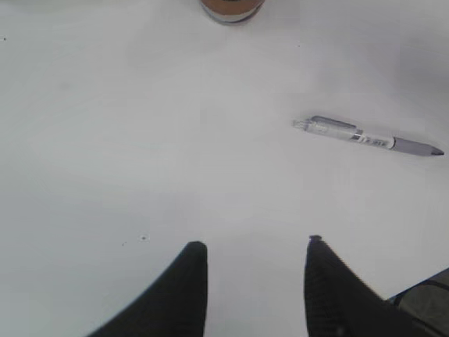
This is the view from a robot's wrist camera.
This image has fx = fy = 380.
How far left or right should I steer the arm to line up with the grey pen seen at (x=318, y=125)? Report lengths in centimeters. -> 5.4 to the right
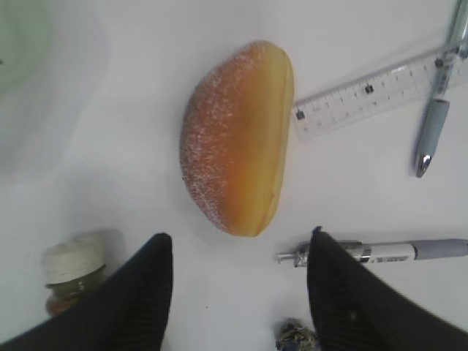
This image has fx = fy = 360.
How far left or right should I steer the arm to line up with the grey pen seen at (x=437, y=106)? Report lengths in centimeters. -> 13.5 to the right
